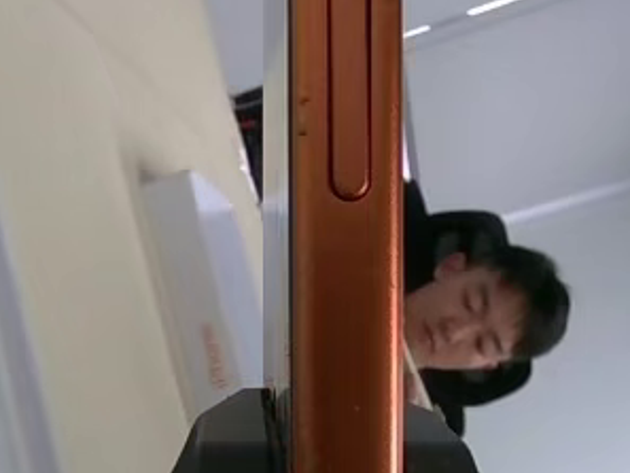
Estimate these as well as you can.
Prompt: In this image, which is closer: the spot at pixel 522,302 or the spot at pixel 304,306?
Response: the spot at pixel 304,306

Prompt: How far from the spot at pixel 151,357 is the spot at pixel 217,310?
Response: 5.4 centimetres

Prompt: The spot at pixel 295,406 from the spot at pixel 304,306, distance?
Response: 0.8 centimetres

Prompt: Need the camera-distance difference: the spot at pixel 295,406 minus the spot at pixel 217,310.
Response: -32.4 centimetres

